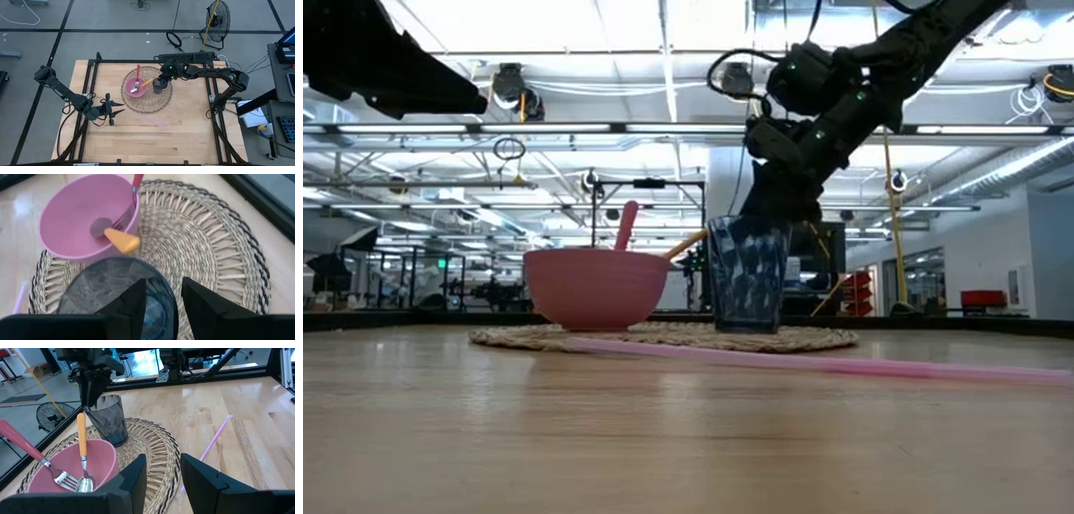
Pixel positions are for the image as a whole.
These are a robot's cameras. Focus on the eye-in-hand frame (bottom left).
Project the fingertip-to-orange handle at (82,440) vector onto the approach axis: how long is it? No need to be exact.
0.18 m ahead.
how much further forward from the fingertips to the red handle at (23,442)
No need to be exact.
Looks like 0.14 m.
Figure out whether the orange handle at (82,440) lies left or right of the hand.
The orange handle at (82,440)? left.
